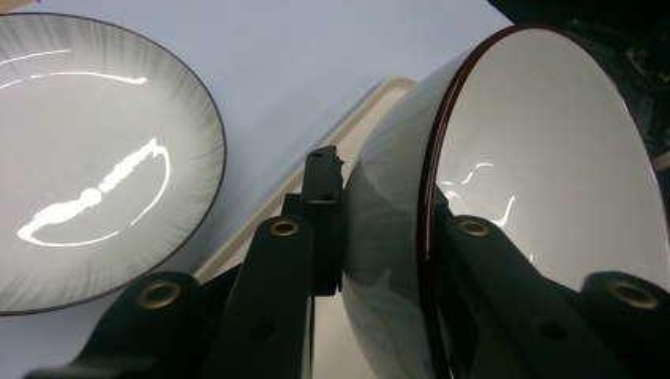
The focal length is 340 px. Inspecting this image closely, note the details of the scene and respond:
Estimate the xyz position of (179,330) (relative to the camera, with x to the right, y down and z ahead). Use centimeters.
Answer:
(-2.3, 2.1, 5.1)

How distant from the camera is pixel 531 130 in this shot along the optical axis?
13.2cm

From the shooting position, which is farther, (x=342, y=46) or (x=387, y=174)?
(x=342, y=46)

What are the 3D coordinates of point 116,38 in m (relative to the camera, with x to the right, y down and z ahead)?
(-0.146, -0.101, 0.227)

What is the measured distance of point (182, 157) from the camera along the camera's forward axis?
0.233 meters

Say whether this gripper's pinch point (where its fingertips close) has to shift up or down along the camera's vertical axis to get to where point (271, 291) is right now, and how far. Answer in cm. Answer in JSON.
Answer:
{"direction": "down", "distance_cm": 2.1}

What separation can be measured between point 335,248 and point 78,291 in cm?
16.6

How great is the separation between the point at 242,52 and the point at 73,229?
0.183 metres

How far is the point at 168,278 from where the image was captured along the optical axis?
0.060 m

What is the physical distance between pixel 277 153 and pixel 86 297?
0.150 m

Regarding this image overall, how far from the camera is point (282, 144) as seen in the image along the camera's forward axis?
0.273 meters

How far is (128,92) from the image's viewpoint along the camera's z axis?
0.236 metres

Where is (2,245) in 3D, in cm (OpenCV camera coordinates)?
(-17.8, 3.0, 18.2)

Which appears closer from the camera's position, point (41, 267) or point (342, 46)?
point (41, 267)

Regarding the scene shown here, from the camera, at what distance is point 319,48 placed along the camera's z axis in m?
0.323

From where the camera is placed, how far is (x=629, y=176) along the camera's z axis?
5.38 inches

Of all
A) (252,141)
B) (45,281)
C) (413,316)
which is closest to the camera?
(413,316)

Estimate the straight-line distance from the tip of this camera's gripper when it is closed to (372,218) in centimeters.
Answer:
2.8

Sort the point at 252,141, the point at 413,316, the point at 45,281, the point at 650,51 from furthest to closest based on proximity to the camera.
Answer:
the point at 650,51, the point at 252,141, the point at 45,281, the point at 413,316

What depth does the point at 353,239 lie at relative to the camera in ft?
0.287

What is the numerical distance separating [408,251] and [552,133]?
9.6 cm

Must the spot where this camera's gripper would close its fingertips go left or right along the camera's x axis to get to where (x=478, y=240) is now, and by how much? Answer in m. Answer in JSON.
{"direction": "right", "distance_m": 0.023}

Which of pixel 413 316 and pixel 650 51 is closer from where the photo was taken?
pixel 413 316

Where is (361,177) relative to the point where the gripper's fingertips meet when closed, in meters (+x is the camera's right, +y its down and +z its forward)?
(0.002, 0.001, -0.013)

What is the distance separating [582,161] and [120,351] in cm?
15.5

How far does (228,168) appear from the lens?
0.824 ft
